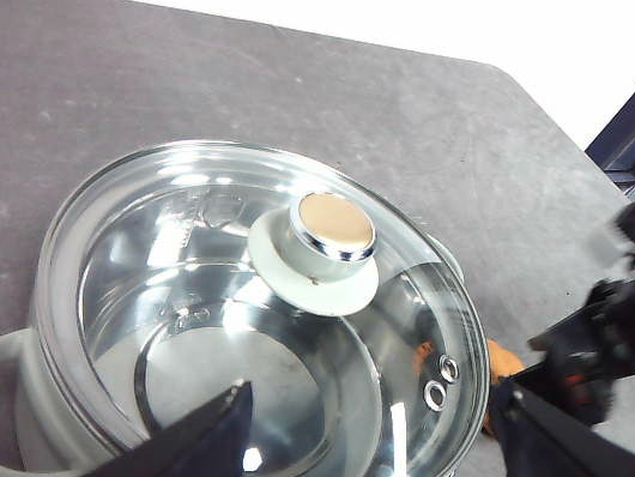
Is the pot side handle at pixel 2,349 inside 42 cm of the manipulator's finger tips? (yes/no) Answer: Yes.
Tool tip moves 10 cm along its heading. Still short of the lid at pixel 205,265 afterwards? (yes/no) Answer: Yes.
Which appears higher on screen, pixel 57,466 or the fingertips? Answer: The fingertips.
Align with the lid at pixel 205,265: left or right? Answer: Left.
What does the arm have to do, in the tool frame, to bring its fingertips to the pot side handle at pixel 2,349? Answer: Left: 15.6 cm; down: 3.3 cm; forward: 9.1 cm.
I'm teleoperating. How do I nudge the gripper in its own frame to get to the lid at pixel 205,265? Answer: Left: 11.1 cm; down: 4.1 cm; forward: 22.8 cm.
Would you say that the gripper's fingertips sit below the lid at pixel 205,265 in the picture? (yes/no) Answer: Yes.
